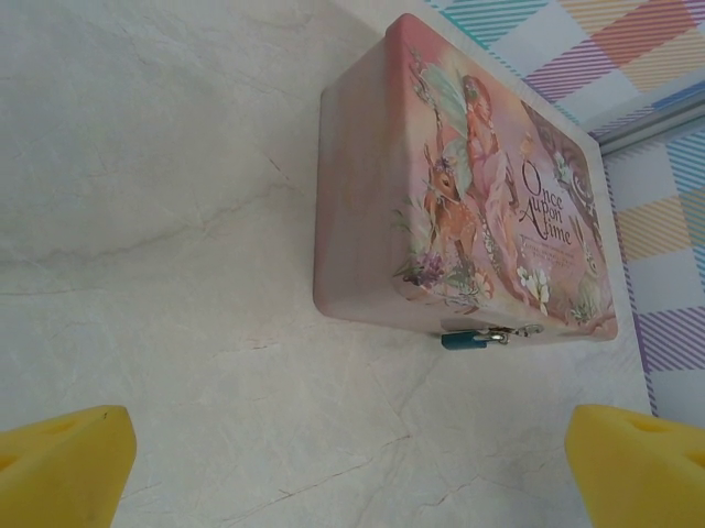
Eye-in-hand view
In a sideways sweep starting at the far right edge of the camera view, does the gripper line up with the padlock located at (468, 338) before or after its current spot? -> before
To push the padlock located at (468, 338) toward the gripper, which side of it should your hand go on, left or right, as seen from the camera? -> right
